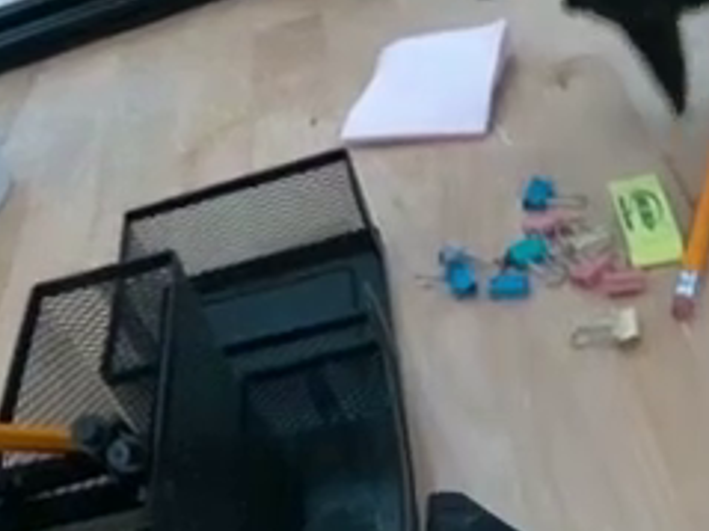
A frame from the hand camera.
Question: How much distance separates the camera from the surface at x=250, y=241? Answer in inches. Round it.
Answer: 16 in

Question: How far is the surface at x=259, y=28 from me, looking through this camera? Answer in inches. Round it.
Answer: 25 in

Question: Which of these two is further from the camera: the surface at x=200, y=1, the surface at x=559, y=499?
Answer: the surface at x=200, y=1

